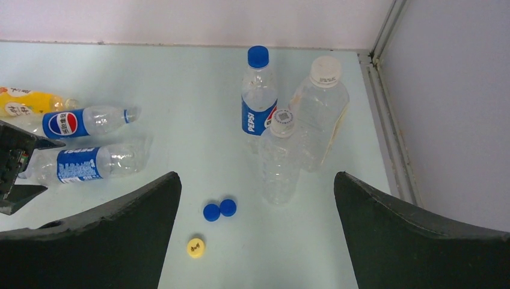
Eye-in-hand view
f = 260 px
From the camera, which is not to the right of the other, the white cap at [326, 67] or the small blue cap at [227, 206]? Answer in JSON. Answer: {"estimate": "the small blue cap"}
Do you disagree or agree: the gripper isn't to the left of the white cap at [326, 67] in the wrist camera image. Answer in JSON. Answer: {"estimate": "disagree"}
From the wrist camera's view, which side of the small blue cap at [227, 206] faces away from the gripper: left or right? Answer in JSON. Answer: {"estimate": "left"}
